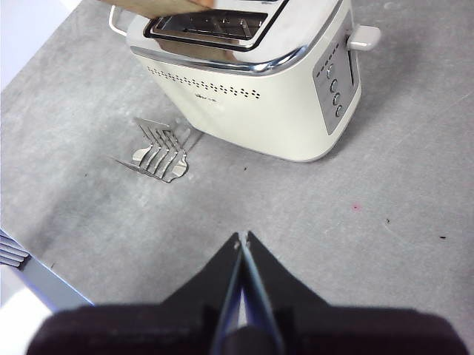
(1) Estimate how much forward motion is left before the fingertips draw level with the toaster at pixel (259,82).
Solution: 214 mm
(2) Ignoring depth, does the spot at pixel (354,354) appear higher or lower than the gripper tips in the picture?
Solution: lower
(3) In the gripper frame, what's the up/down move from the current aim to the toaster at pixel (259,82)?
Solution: 42 mm up
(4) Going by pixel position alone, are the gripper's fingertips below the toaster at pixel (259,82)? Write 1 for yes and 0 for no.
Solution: 1
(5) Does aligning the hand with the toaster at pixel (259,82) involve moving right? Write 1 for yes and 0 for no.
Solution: 1
